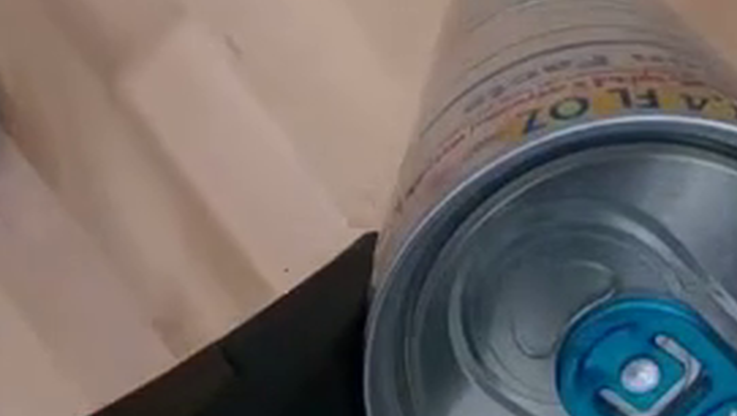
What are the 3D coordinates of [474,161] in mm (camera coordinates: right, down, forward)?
(10, -4, 80)

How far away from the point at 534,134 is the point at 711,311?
0.078 feet

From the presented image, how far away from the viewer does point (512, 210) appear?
0.262 ft

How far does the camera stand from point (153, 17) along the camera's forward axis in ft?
1.124

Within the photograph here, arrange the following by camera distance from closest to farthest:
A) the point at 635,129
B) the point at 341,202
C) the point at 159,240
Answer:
1. the point at 635,129
2. the point at 341,202
3. the point at 159,240

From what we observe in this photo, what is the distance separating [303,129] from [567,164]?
257mm

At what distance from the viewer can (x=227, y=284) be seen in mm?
354

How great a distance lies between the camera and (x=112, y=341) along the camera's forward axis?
37.7 centimetres

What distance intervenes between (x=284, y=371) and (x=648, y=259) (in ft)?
0.109

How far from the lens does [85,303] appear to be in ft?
1.240

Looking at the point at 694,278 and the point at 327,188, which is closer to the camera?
the point at 694,278

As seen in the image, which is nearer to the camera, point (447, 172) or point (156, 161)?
point (447, 172)

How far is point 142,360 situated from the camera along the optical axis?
37.3 centimetres

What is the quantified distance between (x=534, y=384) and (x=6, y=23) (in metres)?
0.331

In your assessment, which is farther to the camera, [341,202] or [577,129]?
[341,202]

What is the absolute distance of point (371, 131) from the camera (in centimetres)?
32.1

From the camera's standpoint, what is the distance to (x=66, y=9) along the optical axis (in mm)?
355

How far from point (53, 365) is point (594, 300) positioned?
343 millimetres

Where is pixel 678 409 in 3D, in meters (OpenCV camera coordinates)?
(0.029, 0.019, 0.080)

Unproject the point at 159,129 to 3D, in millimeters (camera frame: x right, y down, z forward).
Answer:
(-76, -30, 351)

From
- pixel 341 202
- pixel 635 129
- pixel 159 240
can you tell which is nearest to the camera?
pixel 635 129

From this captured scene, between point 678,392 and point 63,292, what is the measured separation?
33.4 centimetres

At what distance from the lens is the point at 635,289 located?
0.262 feet
